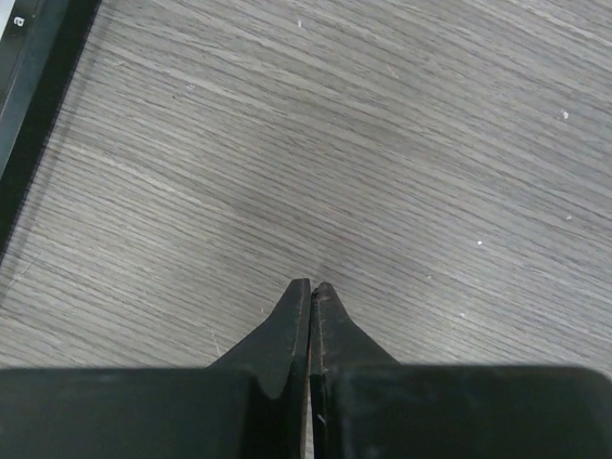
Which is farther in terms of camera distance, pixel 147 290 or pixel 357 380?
pixel 147 290

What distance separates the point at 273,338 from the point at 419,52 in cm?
11.4

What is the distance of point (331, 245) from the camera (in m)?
0.16

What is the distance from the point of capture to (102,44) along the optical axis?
0.16 m

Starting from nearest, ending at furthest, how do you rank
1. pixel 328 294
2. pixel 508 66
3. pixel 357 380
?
pixel 357 380, pixel 328 294, pixel 508 66

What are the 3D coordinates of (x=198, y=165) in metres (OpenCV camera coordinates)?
(-0.036, -0.022, 0.161)

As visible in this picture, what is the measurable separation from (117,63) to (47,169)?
43 millimetres

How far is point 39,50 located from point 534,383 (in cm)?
16.3

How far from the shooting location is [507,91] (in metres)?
0.16

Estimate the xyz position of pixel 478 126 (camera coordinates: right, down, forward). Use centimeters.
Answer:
(5.9, -3.6, 16.0)

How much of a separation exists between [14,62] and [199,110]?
0.185 ft

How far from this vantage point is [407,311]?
163 millimetres

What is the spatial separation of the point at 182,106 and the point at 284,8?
48mm

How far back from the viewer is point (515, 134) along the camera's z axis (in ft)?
0.53

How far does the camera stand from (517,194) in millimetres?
161

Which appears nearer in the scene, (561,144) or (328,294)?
(328,294)

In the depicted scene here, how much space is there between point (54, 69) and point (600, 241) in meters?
0.19

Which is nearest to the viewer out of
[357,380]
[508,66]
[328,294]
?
[357,380]

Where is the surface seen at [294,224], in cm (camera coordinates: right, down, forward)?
(-0.4, -0.2, 16.2)

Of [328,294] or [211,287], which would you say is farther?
[211,287]

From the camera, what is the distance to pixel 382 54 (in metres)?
0.16

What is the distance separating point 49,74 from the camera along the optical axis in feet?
0.49

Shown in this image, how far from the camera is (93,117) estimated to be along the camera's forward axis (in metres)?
0.16
